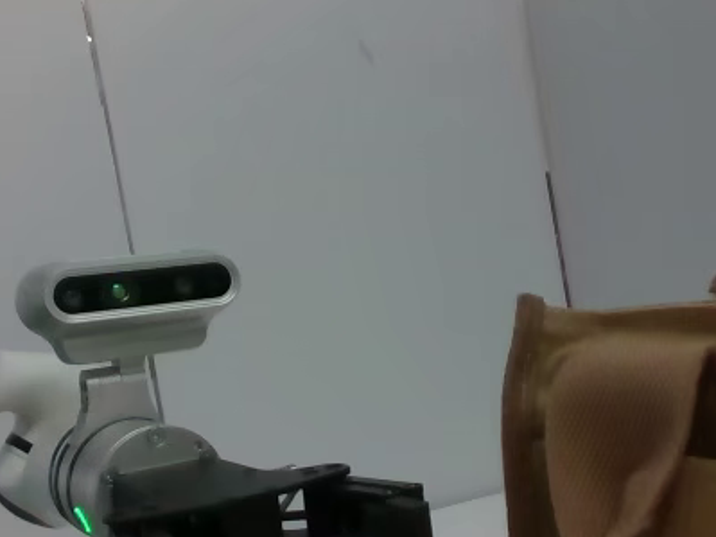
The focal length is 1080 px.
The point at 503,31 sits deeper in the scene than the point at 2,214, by 16.4 centimeters.
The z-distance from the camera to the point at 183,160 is 89.9 centimeters.
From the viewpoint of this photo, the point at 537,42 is 101.2 centimeters away.
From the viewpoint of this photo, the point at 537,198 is 102.6 centimeters away.
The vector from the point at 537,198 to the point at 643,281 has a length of 13.5 centimeters.
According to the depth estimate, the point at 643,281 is 94.7 centimeters from the camera.
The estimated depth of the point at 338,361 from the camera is 95.1 centimeters.
